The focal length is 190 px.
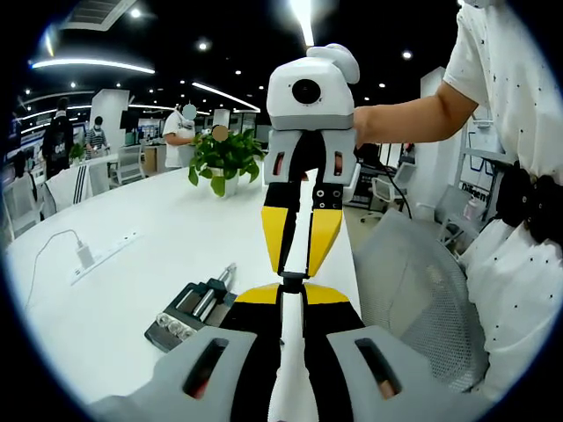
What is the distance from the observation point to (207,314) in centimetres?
22.4

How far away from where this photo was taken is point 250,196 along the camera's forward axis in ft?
2.780

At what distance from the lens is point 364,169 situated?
2.794 m

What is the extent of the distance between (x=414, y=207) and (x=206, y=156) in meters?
2.428

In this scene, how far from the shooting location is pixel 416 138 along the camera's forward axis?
23.2 cm

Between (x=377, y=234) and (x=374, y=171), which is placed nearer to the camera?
(x=377, y=234)

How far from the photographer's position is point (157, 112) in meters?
4.579

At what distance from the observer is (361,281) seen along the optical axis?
0.370 metres

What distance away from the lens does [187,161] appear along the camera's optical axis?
61.98 inches

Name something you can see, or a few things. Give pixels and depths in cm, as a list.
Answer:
- vise [189, 316]: 19.6 cm
- office chair [414, 290]: 23.8 cm

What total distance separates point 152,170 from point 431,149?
577.4 centimetres

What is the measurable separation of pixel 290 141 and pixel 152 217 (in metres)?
0.600

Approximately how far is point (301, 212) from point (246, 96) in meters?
5.898

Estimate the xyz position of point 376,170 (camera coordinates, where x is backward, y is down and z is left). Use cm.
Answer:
(-276.8, -58.0, -145.6)

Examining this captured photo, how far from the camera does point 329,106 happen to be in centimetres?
13.5

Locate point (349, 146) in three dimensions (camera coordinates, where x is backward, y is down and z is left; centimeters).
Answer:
(-15.1, -5.2, -5.4)

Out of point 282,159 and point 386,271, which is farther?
point 386,271

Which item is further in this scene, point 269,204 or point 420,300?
point 420,300
